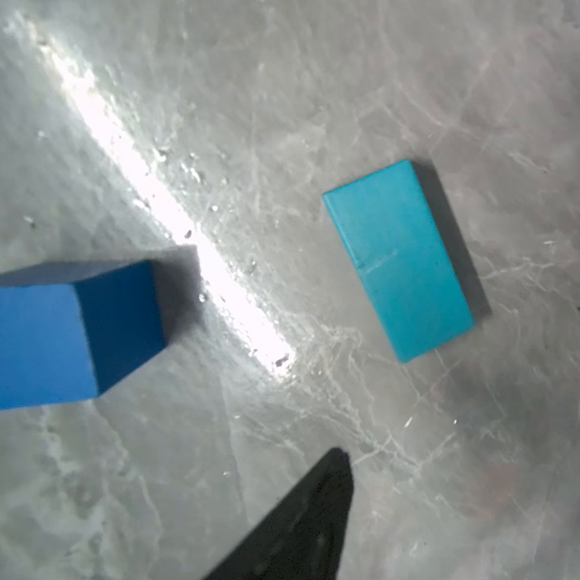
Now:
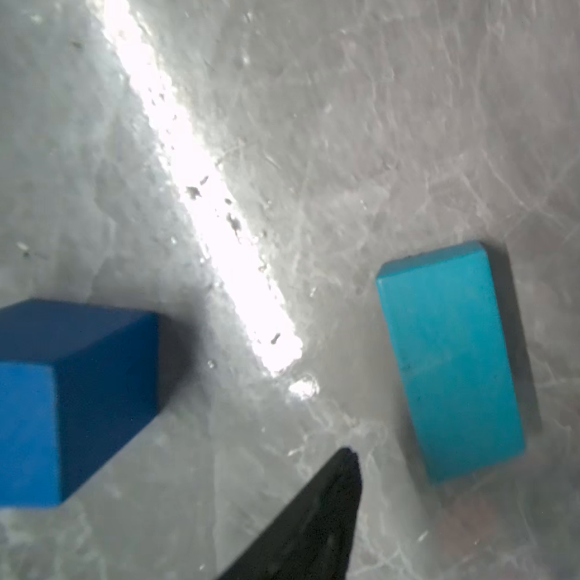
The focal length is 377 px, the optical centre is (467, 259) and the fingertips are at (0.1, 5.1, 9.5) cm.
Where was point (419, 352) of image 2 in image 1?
[369, 251]
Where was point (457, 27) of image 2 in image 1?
out of view
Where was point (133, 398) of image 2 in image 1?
[143, 324]
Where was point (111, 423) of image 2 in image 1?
[128, 340]
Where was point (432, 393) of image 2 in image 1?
[386, 285]
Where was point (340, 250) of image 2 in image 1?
[293, 185]
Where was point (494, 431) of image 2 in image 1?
[445, 312]
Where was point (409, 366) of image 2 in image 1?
[363, 264]
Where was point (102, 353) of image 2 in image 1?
[110, 284]
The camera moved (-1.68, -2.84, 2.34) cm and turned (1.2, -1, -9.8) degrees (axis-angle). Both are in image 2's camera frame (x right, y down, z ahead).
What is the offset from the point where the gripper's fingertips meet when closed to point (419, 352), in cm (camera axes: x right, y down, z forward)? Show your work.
Match in image 1: (369, 251)
Lens distortion: small
Without the rotation = (369, 251) rotated by (-1.2, 1, 9.8) degrees = (378, 243)
Disparity in y = 243 − 352 = -109 px
Pixels from centre = 243 − 259 = -16 px
Depth = (focal length × move down − pixels from centre × move ahead) ÷ disparity = (377 × (-2.84) − (-16) × 2.34) ÷ (-109) = (-1070.68 − (-37.44)) ÷ (-109) = -1033.24 ÷ (-109) = 9.5 cm
Right of the camera = (x − centre x) × depth ÷ focal length = (419 − 467) × 9.5 ÷ 377 = -1.2 cm
Down from the camera = (y − centre y) × depth ÷ focal length = (352 − 259) × 9.5 ÷ 377 = 2.3 cm
From the fingertips = (right, down, depth) − fingertips = (-1.2, 2.3, 9.5) − (0.1, 5.1, 9.5) = (-1.3, -2.8, 0.0) cm
Would closing now pinch that exact spot? no
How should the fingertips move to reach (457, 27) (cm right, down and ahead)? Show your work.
Match in image 1: out of view, so can't triangulate
Depth by eye ≈ 10.4 cm
Right of the camera ≈ -0.3 cm
Down from the camera ≈ -6.0 cm
From the fingertips = (right, down, depth) − fingertips = (-0.3, -6.0, 10.4) − (0.1, 5.1, 9.5) = (-0.4, -11.1, 0.9) cm
Would closing now pinch that exact spot? no
